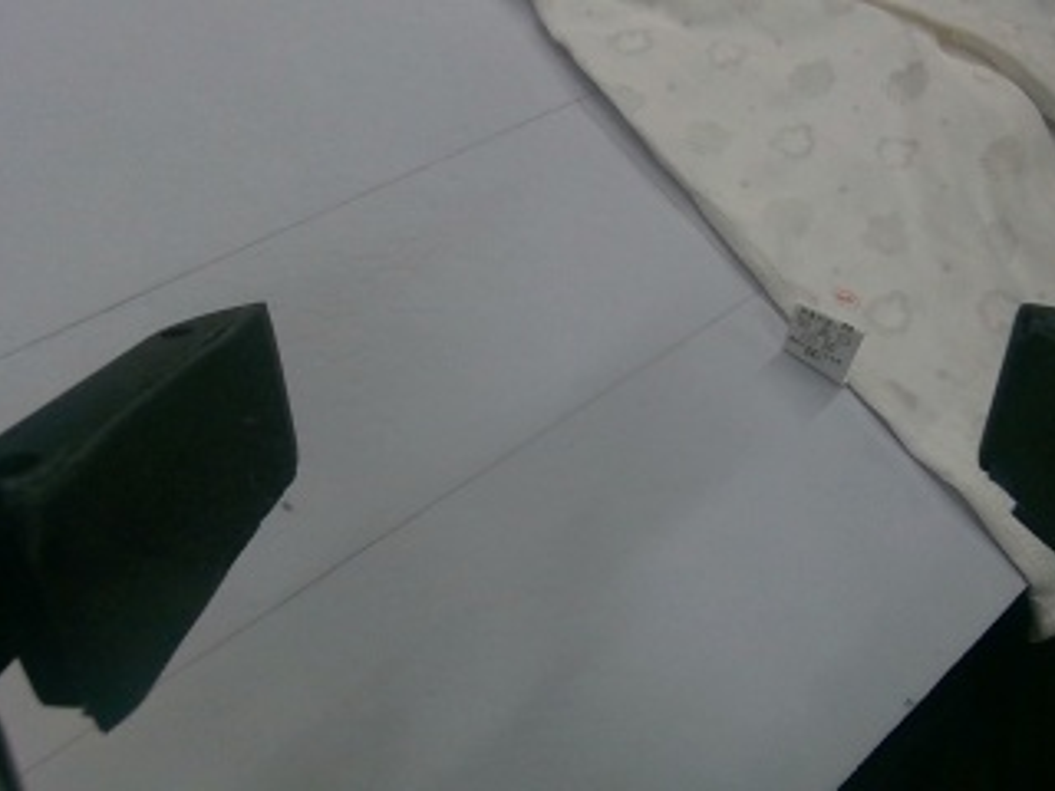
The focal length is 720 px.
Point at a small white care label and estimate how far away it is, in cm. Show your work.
Location: (822, 341)
Edge pixels: (788, 329), (851, 357)
Size in the image = √((851 - 788)² + (357 - 329)²) = 69 px
Physical size ≈ 1.9 cm
Depth = focal length × physical size / size in the image = 720 × 1.9 / 69 = 19.8 cm
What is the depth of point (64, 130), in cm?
20.8
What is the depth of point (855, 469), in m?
0.19
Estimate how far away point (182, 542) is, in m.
0.07
